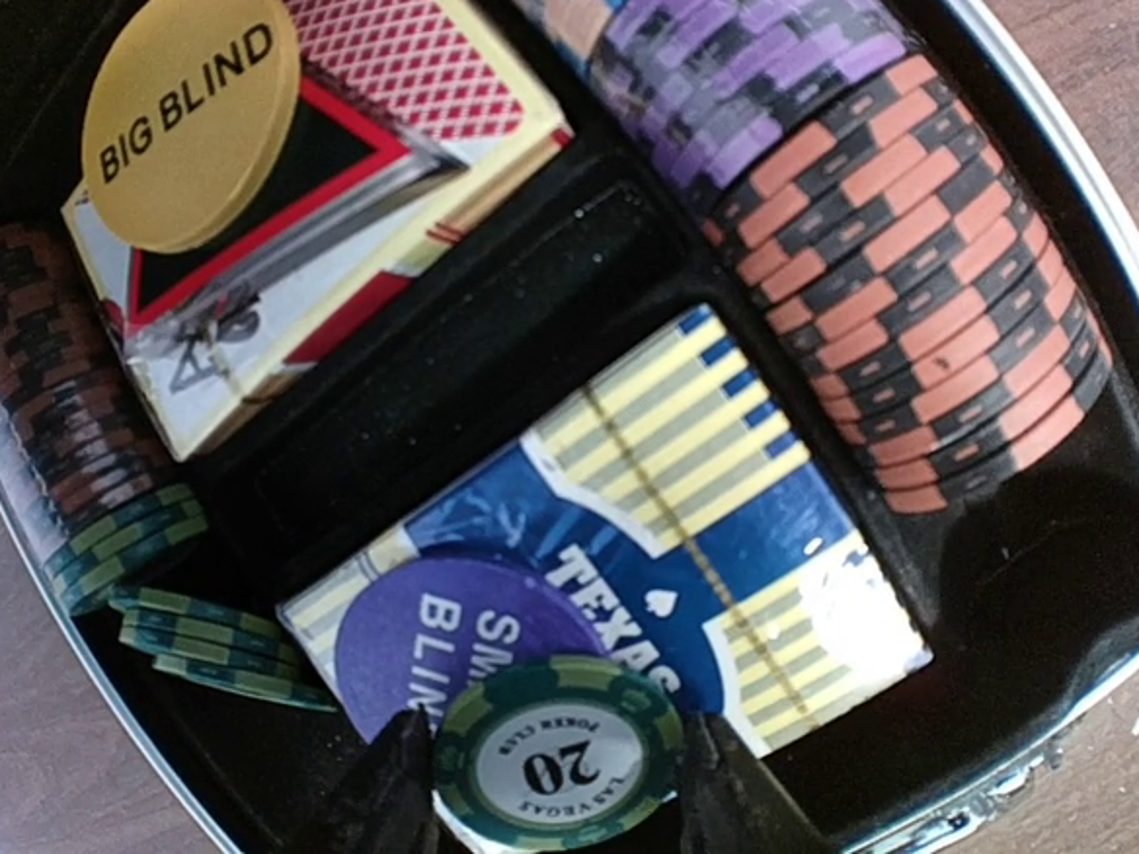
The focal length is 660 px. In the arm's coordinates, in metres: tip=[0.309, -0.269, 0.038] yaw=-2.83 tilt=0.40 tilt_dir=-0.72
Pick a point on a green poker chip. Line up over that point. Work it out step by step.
Green poker chip: at (560, 747)
Going straight down, the gripper lands at: (560, 745)
Offset right in the picture ≈ 0.001 m
Offset up in the picture ≈ 0.002 m
Picture right, in the arm's axes = (cos(yaw), sin(yaw)) = (cos(-2.83), sin(-2.83)) = (-0.952, -0.307)
Picture up, in the arm's axes = (-sin(yaw), cos(yaw)) = (0.307, -0.952)
Move = offset right × picture right + offset up × picture up = 0.001 × (-0.952, -0.307) + 0.002 × (0.307, -0.952) = (0.000, -0.002) m
New position = tip + move = (0.309, -0.269) + (0.000, -0.002) = (0.309, -0.271) m
Length of the move = √(0.000² + (-0.002)²) = 0.002 m
Lined up before moving (within 0.02 m)? 0.002 < 0.02, so yes
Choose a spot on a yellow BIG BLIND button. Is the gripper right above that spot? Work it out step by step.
Yellow BIG BLIND button: at (196, 84)
Going straight down, the gripper lands at: (560, 745)
Offset right in the picture ≈ -0.054 m
Offset up in the picture ≈ 0.103 m
Picture right, in the arm's axes = (cos(yaw), sin(yaw)) = (cos(-2.83), sin(-2.83)) = (-0.952, -0.307)
Picture up, in the arm's axes = (-sin(yaw), cos(yaw)) = (0.307, -0.952)
Move = offset right × picture right + offset up × picture up = -0.054 × (-0.952, -0.307) + 0.103 × (0.307, -0.952) = (0.083, -0.081) m
New position = tip + move = (0.309, -0.269) + (0.083, -0.081) = (0.392, -0.350) m
Length of the move = √(0.083² + (-0.081)²) = 0.116 m
Lined up (within 0.02 m)? 0.116 ≥ 0.02, so no
